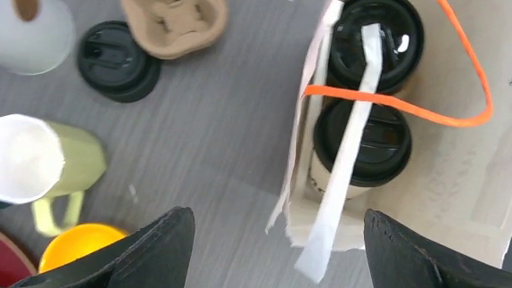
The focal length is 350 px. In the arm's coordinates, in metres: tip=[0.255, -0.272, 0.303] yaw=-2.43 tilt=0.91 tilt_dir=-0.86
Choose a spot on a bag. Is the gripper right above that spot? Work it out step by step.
Bag: at (458, 192)
Spot straight below the gripper: (282, 192)
Offset right in the image ~ 0.129 m
Offset up in the image ~ 0.007 m
Image right, in the arm's axes = (cos(yaw), sin(yaw)) = (cos(-2.43), sin(-2.43)) = (-0.757, -0.653)
Image up, in the arm's axes = (-sin(yaw), cos(yaw)) = (0.653, -0.757)
Move = offset right * image right + offset up * image up = 0.129 * (-0.757, -0.653) + 0.007 * (0.653, -0.757) = (-0.093, -0.090) m
Target = tip + move = (0.255, -0.272) + (-0.093, -0.090) = (0.162, -0.362) m
Distance to move = sqrt((-0.093)**2 + (-0.090)**2) = 0.129 m
Lined up (within 0.02 m)? 0.129 >= 0.02, so no
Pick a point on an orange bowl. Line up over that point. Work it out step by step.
Orange bowl: at (80, 241)
Spot straight below the gripper: (282, 192)
Offset right in the image ~ -0.229 m
Offset up in the image ~ -0.052 m
Image right, in the arm's axes = (cos(yaw), sin(yaw)) = (cos(-2.43), sin(-2.43)) = (-0.757, -0.653)
Image up, in the arm's axes = (-sin(yaw), cos(yaw)) = (0.653, -0.757)
Move = offset right * image right + offset up * image up = -0.229 * (-0.757, -0.653) + (-0.052) * (0.653, -0.757) = (0.139, 0.189) m
Target = tip + move = (0.255, -0.272) + (0.139, 0.189) = (0.394, -0.083) m
Distance to move = sqrt(0.139**2 + 0.189**2) = 0.235 m
Lined up to begin with (within 0.02 m)? 0.235 >= 0.02, so no
